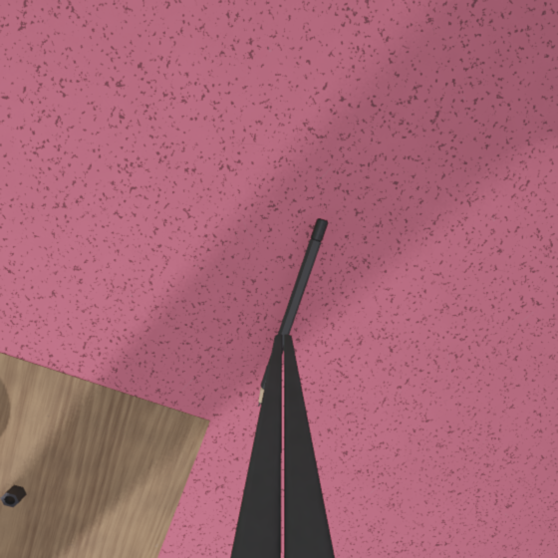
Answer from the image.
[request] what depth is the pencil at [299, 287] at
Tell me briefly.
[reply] 6.9in from the camera.
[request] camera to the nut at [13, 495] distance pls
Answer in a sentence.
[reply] The nut at [13, 495] sits about 8.2in away.
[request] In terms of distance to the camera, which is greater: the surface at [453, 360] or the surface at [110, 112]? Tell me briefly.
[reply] The surface at [453, 360], by depth.
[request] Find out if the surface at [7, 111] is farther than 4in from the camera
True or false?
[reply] true
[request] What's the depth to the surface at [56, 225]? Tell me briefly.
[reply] Close to 6.9in.
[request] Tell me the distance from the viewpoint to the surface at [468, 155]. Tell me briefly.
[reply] Roughly 6.6in.
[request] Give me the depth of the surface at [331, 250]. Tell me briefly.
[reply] About 7.1in from the camera.
